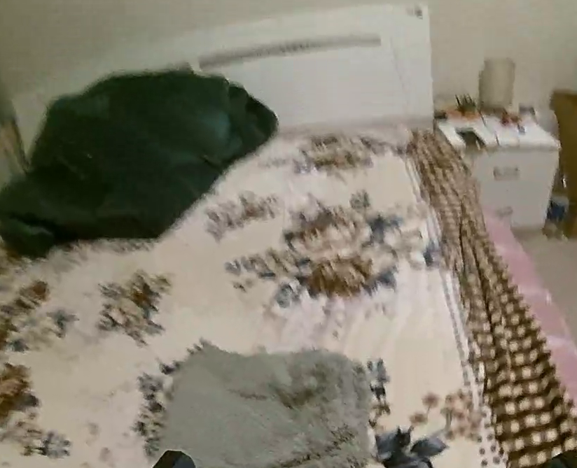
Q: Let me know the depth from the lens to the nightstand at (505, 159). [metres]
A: 1.55
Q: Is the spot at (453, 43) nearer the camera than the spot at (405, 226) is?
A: no
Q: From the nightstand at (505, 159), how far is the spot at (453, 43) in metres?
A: 0.58
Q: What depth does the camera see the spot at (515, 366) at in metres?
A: 0.61
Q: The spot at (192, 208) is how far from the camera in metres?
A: 1.29
